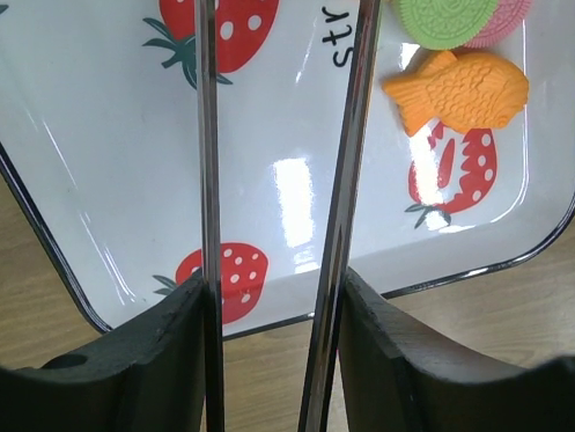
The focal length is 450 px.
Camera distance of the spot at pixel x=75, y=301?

approximately 0.230 m

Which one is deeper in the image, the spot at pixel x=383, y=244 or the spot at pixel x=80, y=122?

the spot at pixel x=383, y=244

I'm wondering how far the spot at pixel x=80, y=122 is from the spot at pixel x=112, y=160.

approximately 0.022 m

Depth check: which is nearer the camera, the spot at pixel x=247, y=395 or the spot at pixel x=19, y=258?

the spot at pixel x=19, y=258

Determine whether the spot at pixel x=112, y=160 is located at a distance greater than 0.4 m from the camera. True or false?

false

